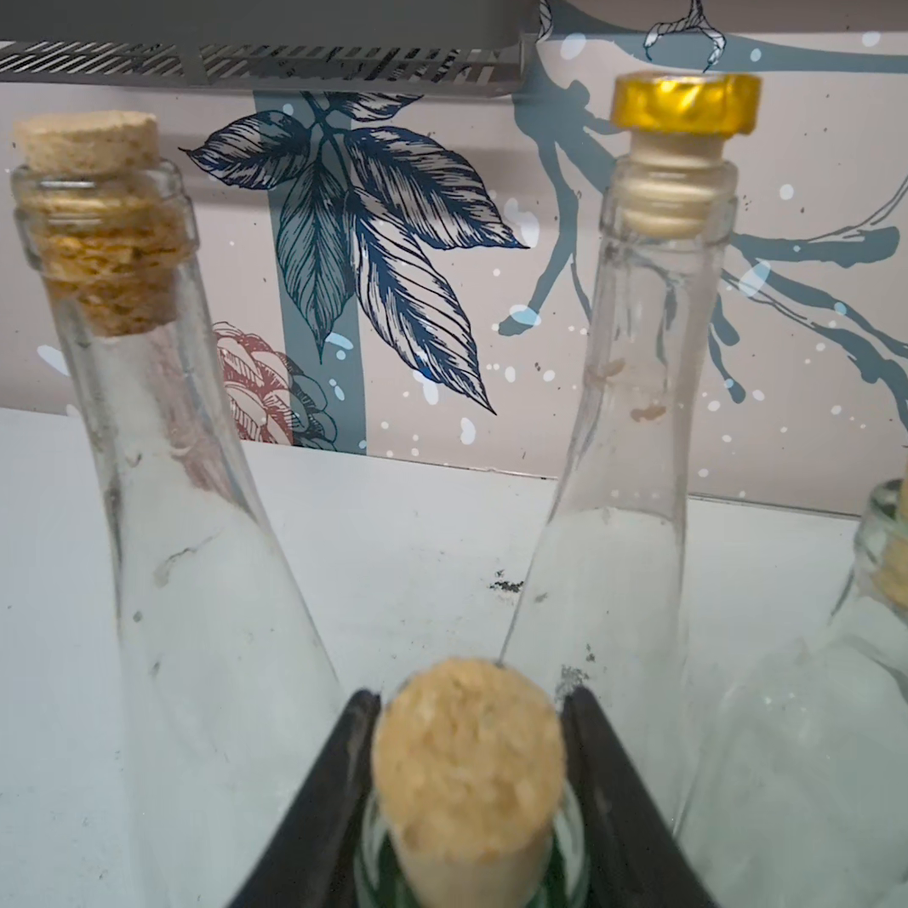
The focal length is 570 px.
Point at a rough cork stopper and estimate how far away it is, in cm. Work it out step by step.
Location: (472, 863)
Edge pixels: (374, 783), (564, 783)
Span in pixels = 564 - 374 = 190 px
True span ≈ 2.2 cm
Distance = focal length * true span / span in pixels = 570 * 2.2 / 190 = 6.6 cm
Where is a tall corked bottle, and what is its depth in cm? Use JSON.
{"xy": [597, 629], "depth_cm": 16.5}
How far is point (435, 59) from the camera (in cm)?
34.4
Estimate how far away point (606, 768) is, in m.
0.07
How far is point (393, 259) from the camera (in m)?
0.55
